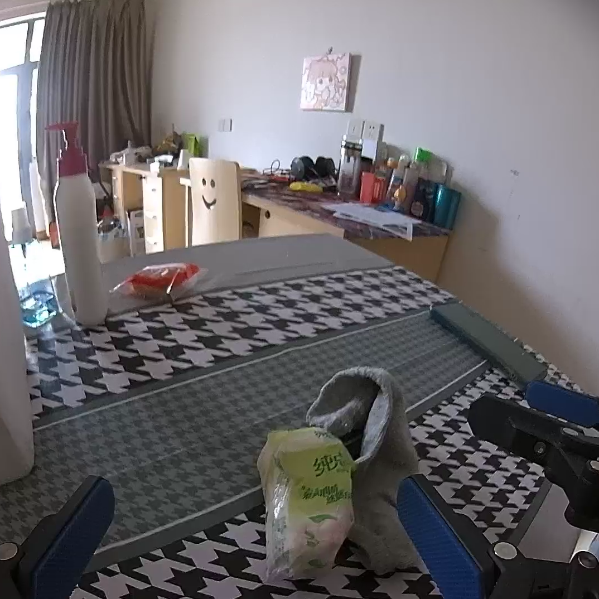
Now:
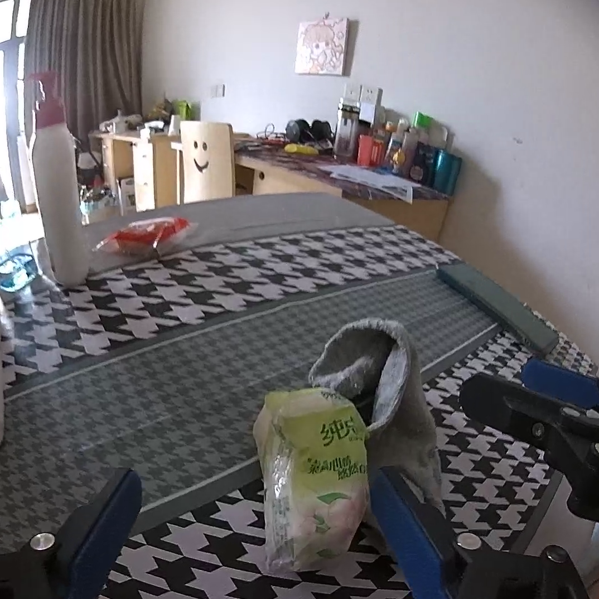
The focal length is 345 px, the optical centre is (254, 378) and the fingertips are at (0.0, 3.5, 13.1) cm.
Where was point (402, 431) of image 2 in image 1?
[387, 464]
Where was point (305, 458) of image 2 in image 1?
[300, 486]
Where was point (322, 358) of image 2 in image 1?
[318, 400]
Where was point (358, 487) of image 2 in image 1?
[343, 510]
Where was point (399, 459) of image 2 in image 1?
[384, 487]
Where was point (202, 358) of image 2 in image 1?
[213, 399]
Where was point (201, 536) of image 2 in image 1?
[212, 551]
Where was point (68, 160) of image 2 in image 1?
[90, 209]
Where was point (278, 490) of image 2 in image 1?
[277, 512]
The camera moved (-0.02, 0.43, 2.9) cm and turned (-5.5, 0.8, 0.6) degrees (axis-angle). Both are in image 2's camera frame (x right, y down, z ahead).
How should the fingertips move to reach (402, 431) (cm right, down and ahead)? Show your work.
Same point in image 1: (387, 464)
Lens distortion: noticeable, but triangulation still works here
Without the rotation = (387, 464) rotated by (5.5, -0.8, -0.6) degrees = (380, 428)
Shift in x = 380 − 402 = -22 px
Pixels from centre = 380 − 254 = 126 px
Depth = (focal length × move right − pixels from centre × move ahead) / shift = (345 × (-0.02) − 126 × 2.9) / (-22) = (-6.9 − 365.4) / (-22) = -372.3 / (-22) = 16.9 cm
Right of the camera ≈ 7.8 cm
Down from the camera ≈ 2.8 cm
From the fingertips = (right, down, depth) − fingertips = (7.8, 2.8, 16.9) − (0.0, 3.5, 13.1) = (7.8, -0.7, 3.8) cm
If I closed now, would that point be between the fingertips? no
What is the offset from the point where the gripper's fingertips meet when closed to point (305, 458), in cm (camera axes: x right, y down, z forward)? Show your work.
Same point in image 1: (300, 486)
Lens distortion: small
Without the rotation = (300, 486) rotated by (5.5, -0.8, -0.6) degrees = (295, 450)
Shift in x = 295 − 305 = -10 px
Pixels from centre = 295 − 254 = 41 px
Depth = (focal length × move right − pixels from centre × move ahead) / shift = (345 × (-0.02) − 41 × 2.9) / (-10) = (-6.9 − 118.9) / (-10) = -125.8 / (-10) = 12.6 cm
Right of the camera = (x − centre x) × depth / focal length = (305 − 254) × 12.6 / 345 = 1.9 cm
Down from the camera = (y − centre y) × depth / focal length = (458 − 378) × 12.6 / 345 = 2.9 cm
From the fingertips = (right, down, depth) − fingertips = (1.9, 2.9, 12.6) − (0.0, 3.5, 13.1) = (1.9, -0.6, -0.5) cm
If I closed now, would that point be between the fingertips? yes
